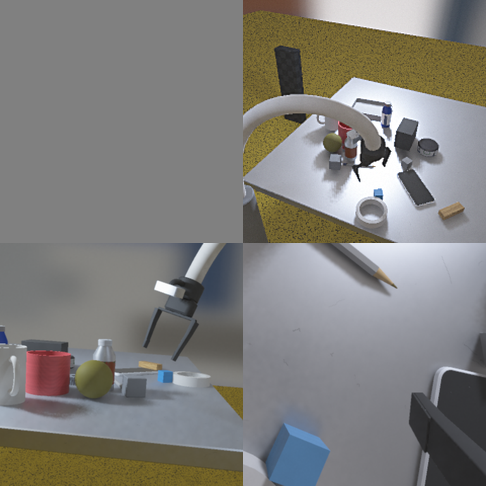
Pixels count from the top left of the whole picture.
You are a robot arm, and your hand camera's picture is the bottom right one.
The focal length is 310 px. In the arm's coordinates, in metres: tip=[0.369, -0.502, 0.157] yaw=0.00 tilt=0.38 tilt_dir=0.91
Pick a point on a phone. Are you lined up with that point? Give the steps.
Phone: pixel (477, 418)
Going straight down, the gripper lands at: (289, 385)
Gap right in the image ≈ 0.152 m
Gap up in the image ≈ -0.028 m
Image right, in the arm's axes = (cos(yaw), sin(yaw)) = (cos(0.00), sin(0.00)) = (1.000, 0.000)
Image up, in the arm's axes = (-sin(yaw), cos(yaw)) = (0.000, 1.000)
Move = gap right × image right + gap up × image up = 0.152 × (1.000, 0.000) + (-0.028) × (0.000, 1.000) = (0.152, -0.028) m
Goal = tip + move = (0.369, -0.502) + (0.152, -0.028) = (0.521, -0.530) m
Distance to move = √(0.152² + (-0.028)²) = 0.155 m
Lined up (within 0.02 m)? 0.155 ≥ 0.02, so no
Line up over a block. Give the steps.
Block: pixel (296, 459)
Going straight down, the gripper lands at: (289, 385)
Gap right in the image ≈ 0.001 m
Gap up in the image ≈ -0.041 m
Image right, in the arm's axes = (cos(yaw), sin(yaw)) = (cos(0.00), sin(0.00)) = (1.000, 0.000)
Image up, in the arm's axes = (-sin(yaw), cos(yaw)) = (0.000, 1.000)
Move = gap right × image right + gap up × image up = 0.001 × (1.000, 0.000) + (-0.041) × (0.000, 1.000) = (0.001, -0.041) m
Goal = tip + move = (0.369, -0.502) + (0.001, -0.041) = (0.370, -0.543) m
Distance to move = √(0.001² + (-0.041)²) = 0.041 m
Lined up to begin with (within 0.02 m)? 0.041 ≥ 0.02, so no
